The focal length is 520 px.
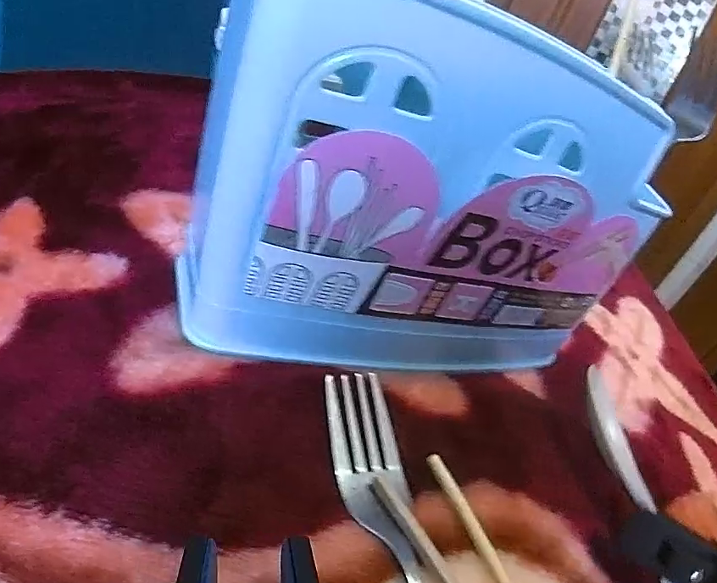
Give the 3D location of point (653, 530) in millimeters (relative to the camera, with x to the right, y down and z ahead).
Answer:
(117, 80, 161)

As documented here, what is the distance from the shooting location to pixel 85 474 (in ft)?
0.41

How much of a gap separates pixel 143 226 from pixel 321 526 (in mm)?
158

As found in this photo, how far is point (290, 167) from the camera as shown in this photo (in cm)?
14.4

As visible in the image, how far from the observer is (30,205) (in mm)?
214

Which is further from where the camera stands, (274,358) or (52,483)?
(274,358)

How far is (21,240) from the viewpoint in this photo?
7.67 inches

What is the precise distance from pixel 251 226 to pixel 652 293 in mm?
386

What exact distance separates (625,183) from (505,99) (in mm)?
69

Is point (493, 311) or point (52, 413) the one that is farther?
point (493, 311)

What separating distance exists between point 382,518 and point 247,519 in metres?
0.04

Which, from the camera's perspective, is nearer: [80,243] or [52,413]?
[52,413]

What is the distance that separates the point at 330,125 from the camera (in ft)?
0.45

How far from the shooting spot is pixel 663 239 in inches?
56.71

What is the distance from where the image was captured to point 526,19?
1.31 m

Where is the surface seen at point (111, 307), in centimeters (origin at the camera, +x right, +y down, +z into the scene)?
(-9.3, 0.3, 18.4)

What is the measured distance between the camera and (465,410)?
0.20 metres
